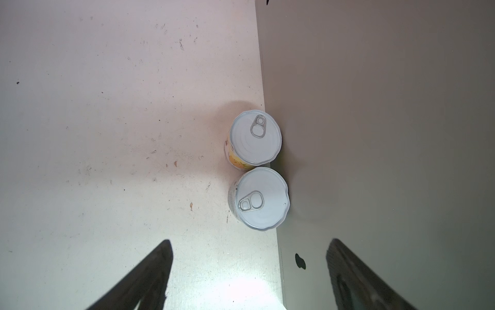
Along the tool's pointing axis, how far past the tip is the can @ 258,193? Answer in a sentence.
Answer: Along the gripper's pointing direction, the can @ 258,193 lies ahead of the fingertips by 11.5 cm.
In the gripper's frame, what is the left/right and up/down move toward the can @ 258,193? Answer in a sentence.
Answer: In gripper coordinates, pointing the fingers straight at the can @ 258,193 calls for a shift of 1.5 cm to the right and 5.5 cm down.
